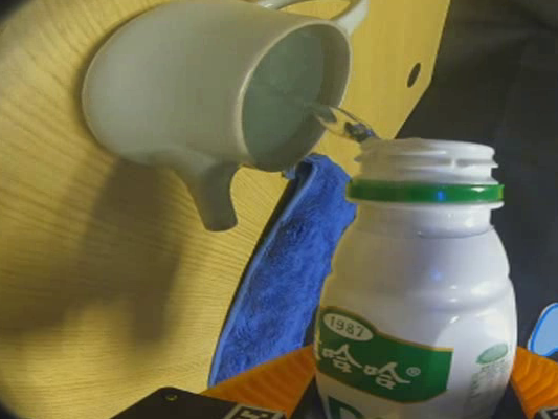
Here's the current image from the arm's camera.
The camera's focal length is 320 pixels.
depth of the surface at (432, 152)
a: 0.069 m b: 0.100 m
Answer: a
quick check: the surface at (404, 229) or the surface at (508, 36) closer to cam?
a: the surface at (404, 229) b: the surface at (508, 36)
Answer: a
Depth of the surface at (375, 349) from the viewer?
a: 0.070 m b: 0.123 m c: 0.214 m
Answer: a
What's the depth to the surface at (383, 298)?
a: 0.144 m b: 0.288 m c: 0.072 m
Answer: c
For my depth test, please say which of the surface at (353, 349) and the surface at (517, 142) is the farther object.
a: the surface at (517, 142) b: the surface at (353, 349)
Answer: a
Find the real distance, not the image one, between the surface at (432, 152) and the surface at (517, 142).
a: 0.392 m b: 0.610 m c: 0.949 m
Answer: b
